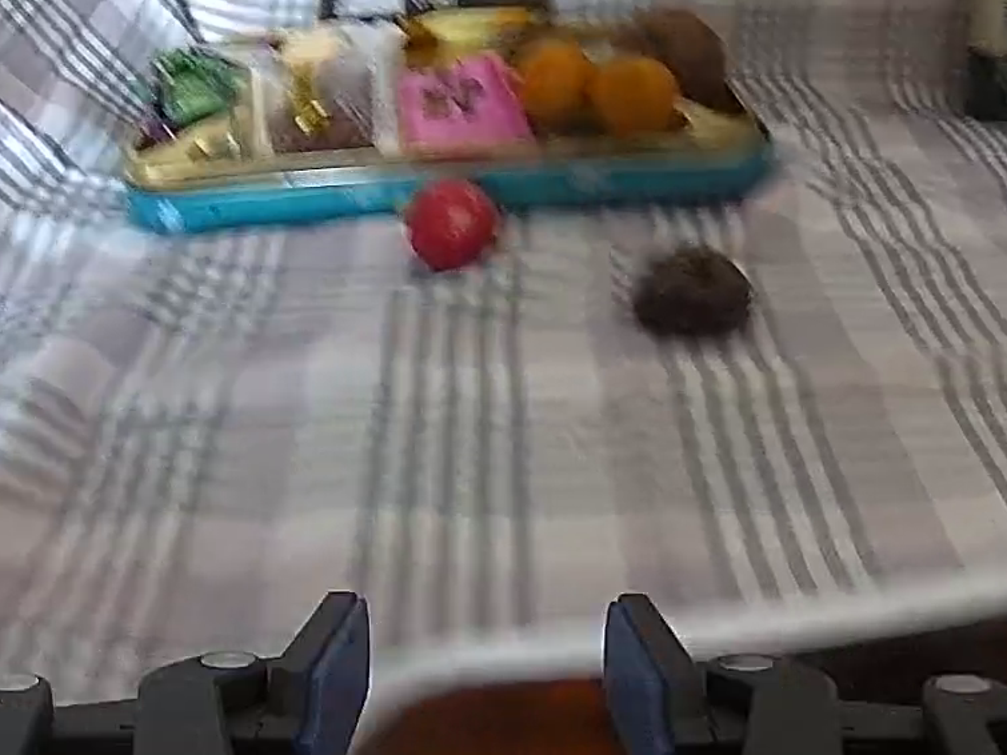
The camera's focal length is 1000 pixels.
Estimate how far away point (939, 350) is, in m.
0.341
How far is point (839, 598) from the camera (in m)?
0.236
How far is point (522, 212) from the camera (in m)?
0.429
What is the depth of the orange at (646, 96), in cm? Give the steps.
Real size ≈ 3.7 cm
Edges: (591, 96), (678, 96)
Apparent size = 678 - 591 = 87 px
Distance = focal length · real size / apparent size = 1000 · 3.7 / 87 = 42.5 cm
